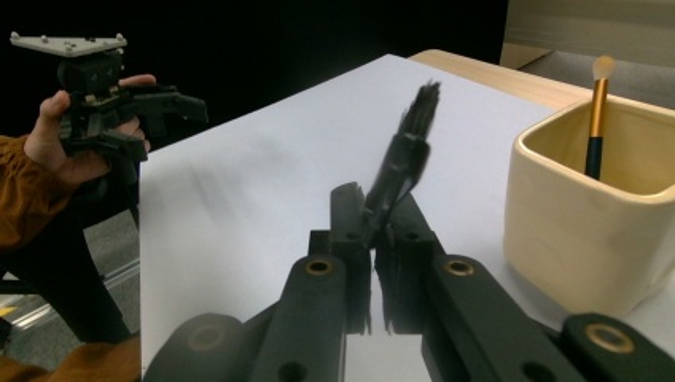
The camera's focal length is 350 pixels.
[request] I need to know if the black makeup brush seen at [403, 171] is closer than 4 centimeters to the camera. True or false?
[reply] False.
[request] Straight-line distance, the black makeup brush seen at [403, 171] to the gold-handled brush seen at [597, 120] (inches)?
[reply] About 8.2 inches apart.
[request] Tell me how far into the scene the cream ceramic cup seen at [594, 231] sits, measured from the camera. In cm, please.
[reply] Its depth is about 17.3 centimeters.
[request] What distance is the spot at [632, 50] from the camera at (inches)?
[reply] About 47.8 inches.
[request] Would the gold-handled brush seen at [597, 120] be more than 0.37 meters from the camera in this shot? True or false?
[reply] False.
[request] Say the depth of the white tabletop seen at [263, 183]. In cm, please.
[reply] The white tabletop seen at [263, 183] sits about 43.2 centimeters away.
